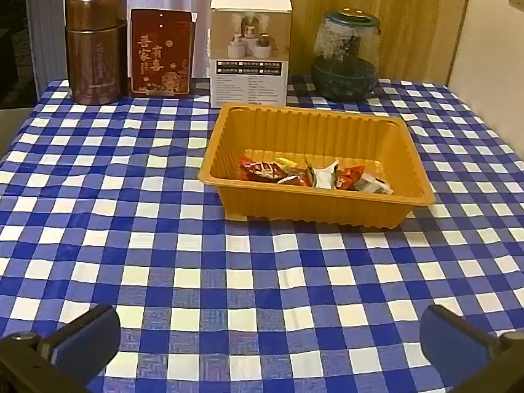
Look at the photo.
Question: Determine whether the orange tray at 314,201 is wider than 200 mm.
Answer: yes

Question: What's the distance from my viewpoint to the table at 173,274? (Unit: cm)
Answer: 46.9 cm

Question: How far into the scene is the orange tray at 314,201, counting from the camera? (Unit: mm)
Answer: 526 mm

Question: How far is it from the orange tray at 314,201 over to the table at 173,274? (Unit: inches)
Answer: 7.1 in

